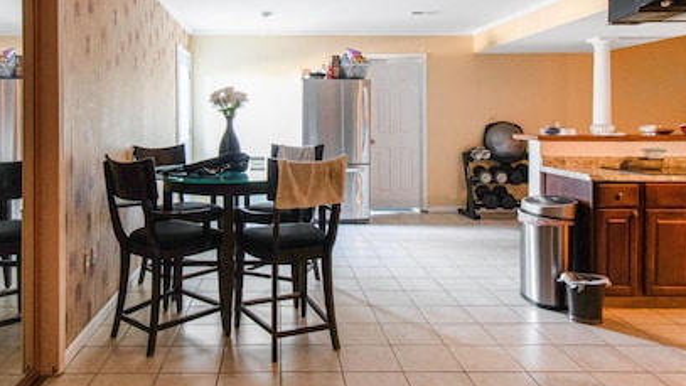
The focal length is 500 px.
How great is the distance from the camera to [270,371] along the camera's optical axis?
247 centimetres

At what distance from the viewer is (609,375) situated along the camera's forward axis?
8.66 feet

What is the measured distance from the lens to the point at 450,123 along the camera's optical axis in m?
6.84

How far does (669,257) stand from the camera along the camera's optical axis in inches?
141

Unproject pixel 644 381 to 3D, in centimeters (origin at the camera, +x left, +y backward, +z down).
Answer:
(-138, -259, 86)

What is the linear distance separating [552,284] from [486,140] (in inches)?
142

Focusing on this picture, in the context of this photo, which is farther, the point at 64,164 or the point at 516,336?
the point at 516,336

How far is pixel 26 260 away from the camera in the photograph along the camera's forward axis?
85.3 inches

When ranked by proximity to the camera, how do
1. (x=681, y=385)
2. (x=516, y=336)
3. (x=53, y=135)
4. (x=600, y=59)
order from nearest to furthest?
(x=53, y=135) < (x=681, y=385) < (x=516, y=336) < (x=600, y=59)

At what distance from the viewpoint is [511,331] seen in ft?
10.2

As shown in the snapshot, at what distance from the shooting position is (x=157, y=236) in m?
2.52

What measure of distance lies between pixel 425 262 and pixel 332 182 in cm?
222

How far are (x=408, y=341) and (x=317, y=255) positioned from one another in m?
0.73

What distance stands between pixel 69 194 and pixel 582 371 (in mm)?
2649

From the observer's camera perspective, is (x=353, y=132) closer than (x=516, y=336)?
No

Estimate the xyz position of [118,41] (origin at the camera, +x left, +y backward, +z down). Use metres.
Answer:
(1.48, -3.08, -1.00)

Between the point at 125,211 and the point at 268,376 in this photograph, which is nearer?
the point at 268,376

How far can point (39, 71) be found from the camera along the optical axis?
214cm

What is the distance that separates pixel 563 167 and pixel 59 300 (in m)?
3.50

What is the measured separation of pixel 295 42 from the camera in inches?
253

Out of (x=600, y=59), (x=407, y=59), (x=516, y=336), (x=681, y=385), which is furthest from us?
(x=407, y=59)

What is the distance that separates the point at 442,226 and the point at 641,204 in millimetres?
2710

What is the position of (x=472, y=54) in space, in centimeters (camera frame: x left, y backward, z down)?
(-170, -680, -186)
